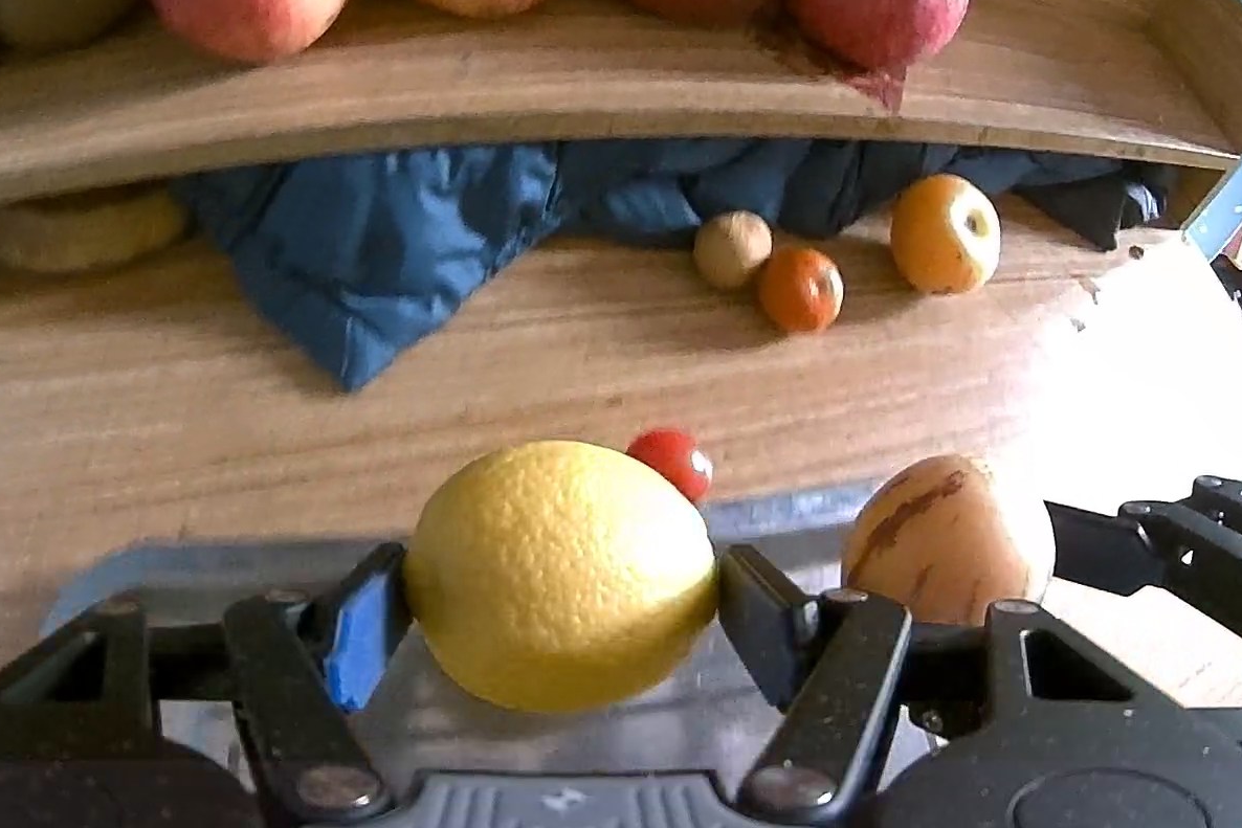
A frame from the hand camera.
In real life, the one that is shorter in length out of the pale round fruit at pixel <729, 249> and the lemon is the pale round fruit.
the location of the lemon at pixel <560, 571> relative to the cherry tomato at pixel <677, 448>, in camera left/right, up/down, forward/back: 3 cm left, 1 cm down and 9 cm back
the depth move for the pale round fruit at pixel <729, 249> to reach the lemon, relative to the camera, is closer
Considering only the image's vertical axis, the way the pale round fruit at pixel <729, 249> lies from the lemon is up.
